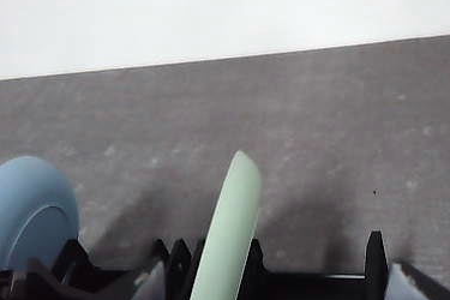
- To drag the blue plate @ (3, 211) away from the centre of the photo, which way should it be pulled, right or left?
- left
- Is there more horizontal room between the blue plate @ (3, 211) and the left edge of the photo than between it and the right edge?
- no
